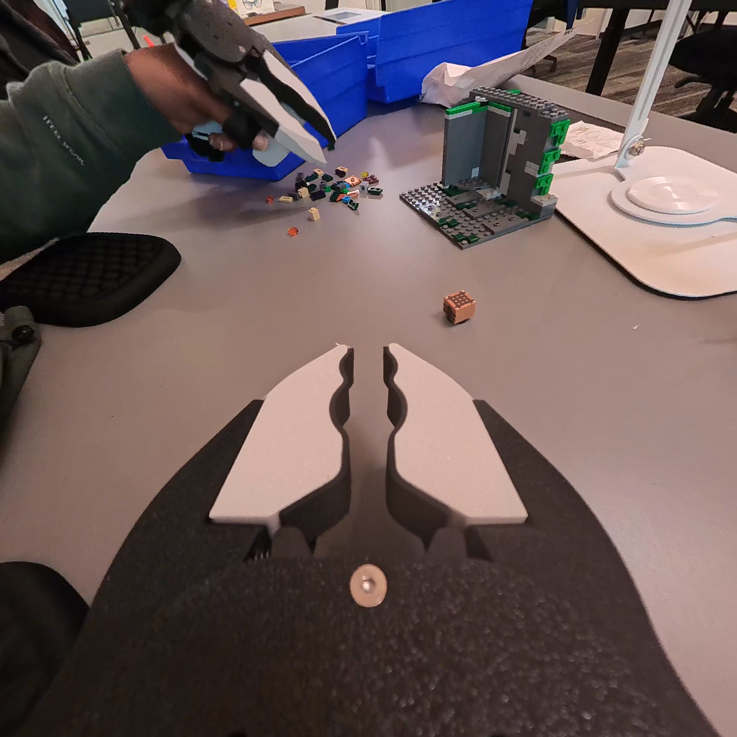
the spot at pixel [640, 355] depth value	18.8 centimetres.
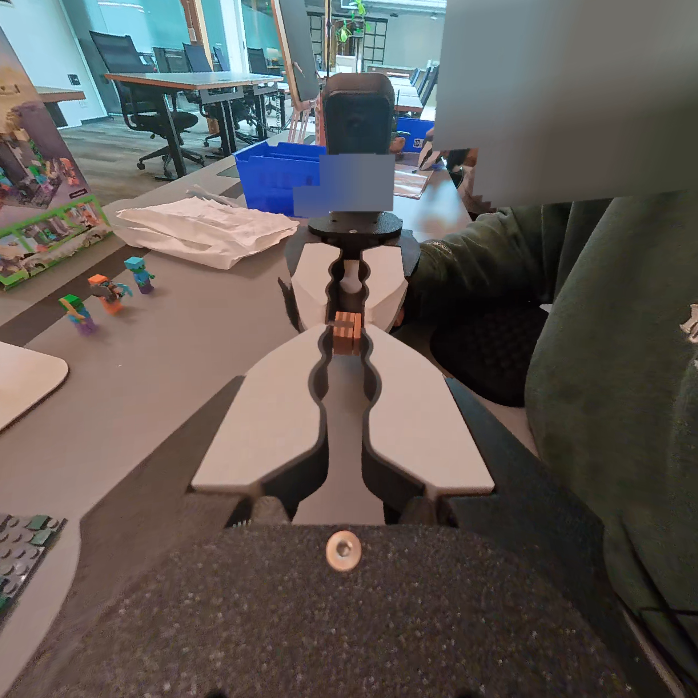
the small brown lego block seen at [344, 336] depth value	14.0 centimetres.
